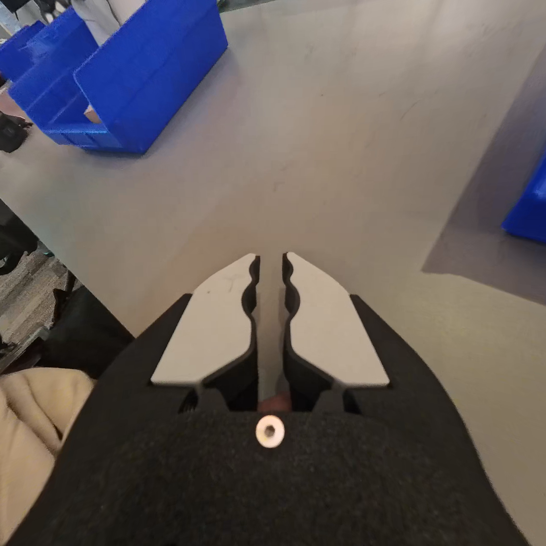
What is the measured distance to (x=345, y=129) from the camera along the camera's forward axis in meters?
0.22

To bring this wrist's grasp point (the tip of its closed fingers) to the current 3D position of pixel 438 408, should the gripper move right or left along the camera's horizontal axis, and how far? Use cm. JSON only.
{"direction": "right", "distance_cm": 4.2}

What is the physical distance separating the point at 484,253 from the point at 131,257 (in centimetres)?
29.9

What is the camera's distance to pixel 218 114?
12.44 inches

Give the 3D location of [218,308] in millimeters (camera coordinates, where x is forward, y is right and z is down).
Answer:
(87, -21, 14)

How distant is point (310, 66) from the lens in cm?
29.2

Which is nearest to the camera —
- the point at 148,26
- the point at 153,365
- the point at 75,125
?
the point at 153,365

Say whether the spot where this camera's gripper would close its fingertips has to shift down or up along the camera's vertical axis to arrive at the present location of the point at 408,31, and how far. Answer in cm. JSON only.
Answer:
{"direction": "up", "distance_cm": 25.9}

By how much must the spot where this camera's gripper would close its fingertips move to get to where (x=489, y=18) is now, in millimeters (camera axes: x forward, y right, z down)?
(80, 211, -239)

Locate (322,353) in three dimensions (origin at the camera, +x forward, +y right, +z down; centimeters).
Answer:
(7.0, 1.5, 2.5)

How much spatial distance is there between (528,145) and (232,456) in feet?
0.82

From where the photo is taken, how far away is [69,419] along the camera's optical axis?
0.670 feet

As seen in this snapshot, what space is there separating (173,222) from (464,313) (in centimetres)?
25.7

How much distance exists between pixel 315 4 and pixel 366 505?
57.0 centimetres

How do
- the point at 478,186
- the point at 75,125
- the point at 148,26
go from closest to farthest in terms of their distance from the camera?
the point at 478,186
the point at 148,26
the point at 75,125

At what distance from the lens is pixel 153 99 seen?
327 mm

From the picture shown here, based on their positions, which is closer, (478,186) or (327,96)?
(478,186)

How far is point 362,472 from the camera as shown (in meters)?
0.04

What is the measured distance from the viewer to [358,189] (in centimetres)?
18.9

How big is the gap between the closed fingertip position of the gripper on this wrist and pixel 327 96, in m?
0.23

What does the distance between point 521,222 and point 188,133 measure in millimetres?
360

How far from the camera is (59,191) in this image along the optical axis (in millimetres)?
376

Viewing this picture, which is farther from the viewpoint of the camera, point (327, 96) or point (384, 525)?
point (327, 96)

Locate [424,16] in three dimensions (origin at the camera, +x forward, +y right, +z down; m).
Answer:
(0.258, 0.171, -0.289)

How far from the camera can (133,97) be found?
303mm

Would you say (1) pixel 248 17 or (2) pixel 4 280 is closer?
(1) pixel 248 17

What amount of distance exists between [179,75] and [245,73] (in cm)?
10.4
